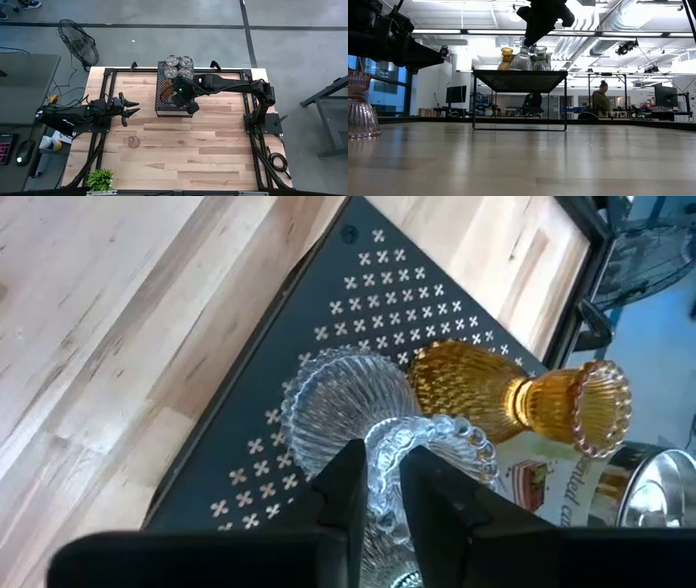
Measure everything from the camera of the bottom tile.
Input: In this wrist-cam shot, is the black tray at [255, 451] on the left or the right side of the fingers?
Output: Easy: left.
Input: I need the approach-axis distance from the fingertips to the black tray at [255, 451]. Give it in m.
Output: Something like 0.050 m.
